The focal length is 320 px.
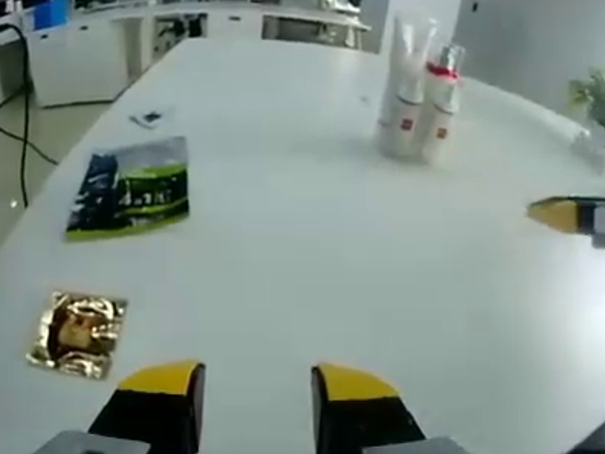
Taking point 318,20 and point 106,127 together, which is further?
point 318,20

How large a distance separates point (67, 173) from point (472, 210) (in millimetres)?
473

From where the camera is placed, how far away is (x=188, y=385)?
0.290 feet

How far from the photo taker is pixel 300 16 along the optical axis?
2026 millimetres

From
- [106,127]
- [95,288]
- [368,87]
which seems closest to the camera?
[95,288]

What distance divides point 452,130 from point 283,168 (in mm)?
376

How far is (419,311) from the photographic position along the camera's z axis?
9.12 inches

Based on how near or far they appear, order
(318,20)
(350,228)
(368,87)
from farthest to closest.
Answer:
(318,20) > (368,87) > (350,228)

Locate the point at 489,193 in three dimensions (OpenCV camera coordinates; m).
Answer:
(0.257, -0.043, 0.387)

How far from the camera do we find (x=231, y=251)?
24.9cm

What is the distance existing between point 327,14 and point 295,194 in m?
2.761

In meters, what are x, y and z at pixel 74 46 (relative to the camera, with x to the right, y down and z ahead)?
(-1.795, -1.473, 1.815)

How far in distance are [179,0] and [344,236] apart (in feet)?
14.092

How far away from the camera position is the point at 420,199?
0.344 m

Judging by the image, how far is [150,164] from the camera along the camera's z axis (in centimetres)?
31.5

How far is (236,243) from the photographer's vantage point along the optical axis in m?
0.255

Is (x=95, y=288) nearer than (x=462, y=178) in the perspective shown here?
Yes

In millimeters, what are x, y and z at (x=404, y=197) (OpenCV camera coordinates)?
(112, -31, 341)

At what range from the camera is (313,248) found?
265 millimetres

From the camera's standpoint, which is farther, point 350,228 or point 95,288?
point 350,228

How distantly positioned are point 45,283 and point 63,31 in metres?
2.772

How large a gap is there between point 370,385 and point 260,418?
0.096 metres

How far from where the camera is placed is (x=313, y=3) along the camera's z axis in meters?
2.732
